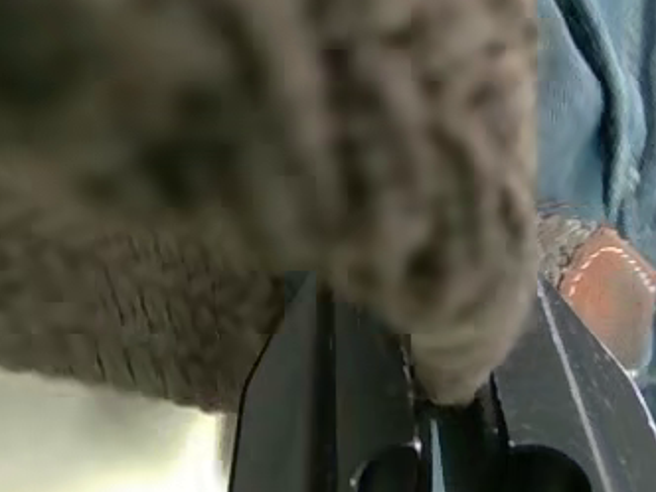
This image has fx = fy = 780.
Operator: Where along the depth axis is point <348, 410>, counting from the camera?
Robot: In this image, the depth of point <348, 410> is roughly 0.067 m.
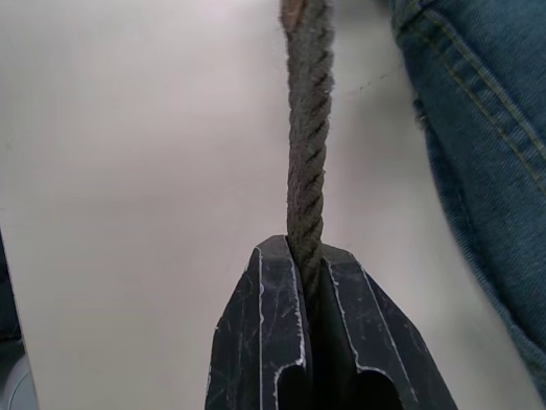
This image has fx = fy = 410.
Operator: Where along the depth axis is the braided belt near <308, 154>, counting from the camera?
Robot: In this image, the depth of the braided belt near <308, 154> is roughly 0.076 m.
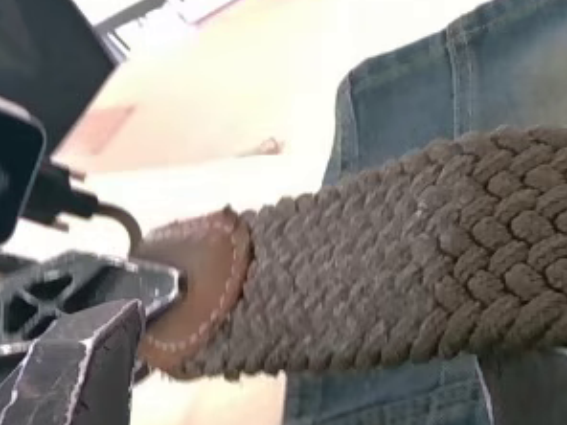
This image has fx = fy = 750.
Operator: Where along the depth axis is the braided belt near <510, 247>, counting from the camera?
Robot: In this image, the depth of the braided belt near <510, 247> is roughly 0.090 m.
